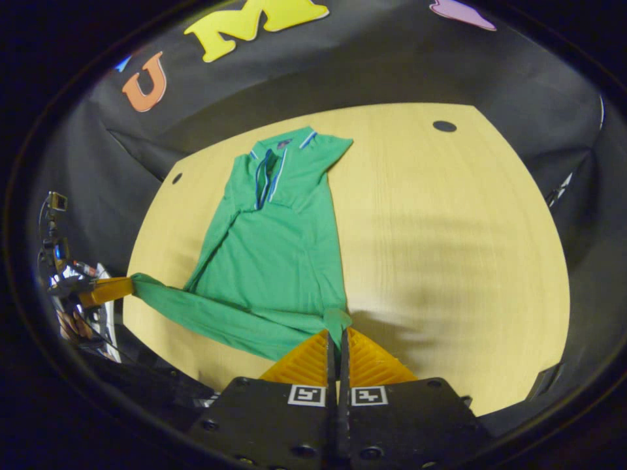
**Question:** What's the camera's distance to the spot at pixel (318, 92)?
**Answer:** 42.5 cm

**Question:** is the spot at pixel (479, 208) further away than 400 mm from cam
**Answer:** No

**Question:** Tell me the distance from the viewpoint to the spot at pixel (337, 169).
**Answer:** 36.3 cm

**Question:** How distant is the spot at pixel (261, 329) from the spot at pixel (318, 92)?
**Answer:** 58.8 cm

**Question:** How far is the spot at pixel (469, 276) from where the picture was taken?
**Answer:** 20.1 cm

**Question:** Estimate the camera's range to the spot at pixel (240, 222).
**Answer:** 36.9 cm

